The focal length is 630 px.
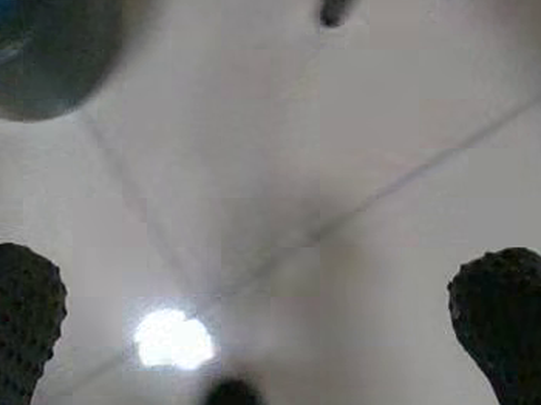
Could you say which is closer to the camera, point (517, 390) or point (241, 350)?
point (517, 390)

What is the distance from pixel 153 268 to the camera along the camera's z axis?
2.059 feet

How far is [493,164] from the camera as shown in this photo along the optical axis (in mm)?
680

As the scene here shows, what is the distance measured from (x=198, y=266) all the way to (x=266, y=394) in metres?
0.149

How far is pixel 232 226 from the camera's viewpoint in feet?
2.133

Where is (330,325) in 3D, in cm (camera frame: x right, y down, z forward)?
(6.0, 12.7, 64.5)

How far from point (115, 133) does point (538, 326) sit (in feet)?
1.975

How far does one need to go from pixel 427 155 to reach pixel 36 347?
0.617 m

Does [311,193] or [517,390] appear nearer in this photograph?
[517,390]

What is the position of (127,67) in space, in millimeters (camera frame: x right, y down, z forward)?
(-153, -144, 651)

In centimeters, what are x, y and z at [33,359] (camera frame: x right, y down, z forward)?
(-3.5, 2.3, 8.8)

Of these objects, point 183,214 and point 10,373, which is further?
point 183,214

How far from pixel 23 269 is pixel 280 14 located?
62.1 centimetres

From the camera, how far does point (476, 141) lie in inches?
26.78

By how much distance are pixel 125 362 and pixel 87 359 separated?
0.039 metres

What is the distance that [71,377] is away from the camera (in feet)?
2.001

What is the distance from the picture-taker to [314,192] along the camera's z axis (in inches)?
25.93

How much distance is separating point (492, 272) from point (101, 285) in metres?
0.565

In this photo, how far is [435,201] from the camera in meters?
0.664

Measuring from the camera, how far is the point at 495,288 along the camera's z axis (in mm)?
97

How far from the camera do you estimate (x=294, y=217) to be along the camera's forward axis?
0.656m
